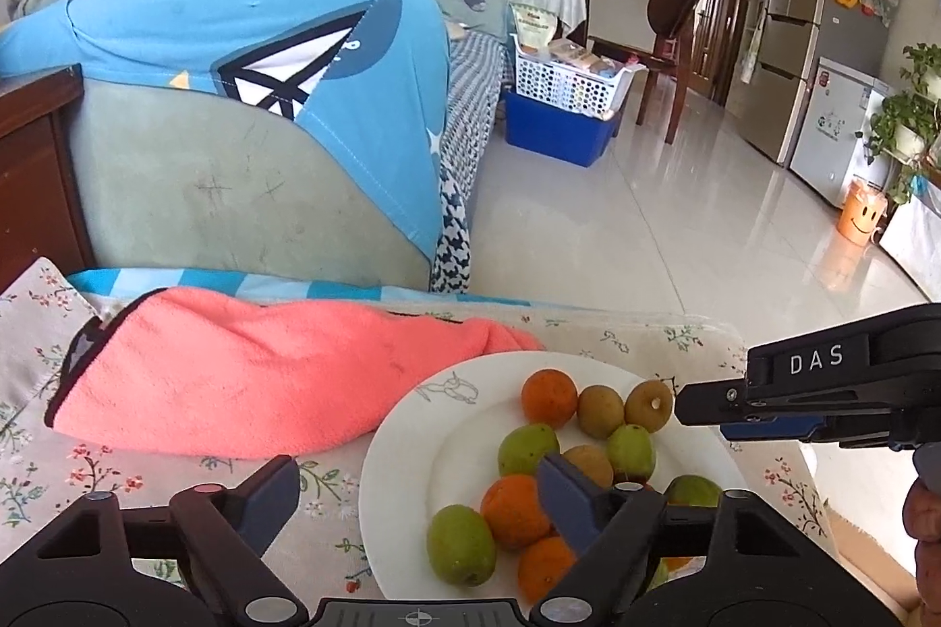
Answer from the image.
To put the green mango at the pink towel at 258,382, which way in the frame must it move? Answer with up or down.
Up.
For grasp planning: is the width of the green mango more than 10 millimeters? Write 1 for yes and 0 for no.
1
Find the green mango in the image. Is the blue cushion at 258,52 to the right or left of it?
Left.
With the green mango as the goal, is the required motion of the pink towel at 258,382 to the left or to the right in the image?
Right.
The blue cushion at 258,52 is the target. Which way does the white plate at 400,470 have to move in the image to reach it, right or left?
Left.
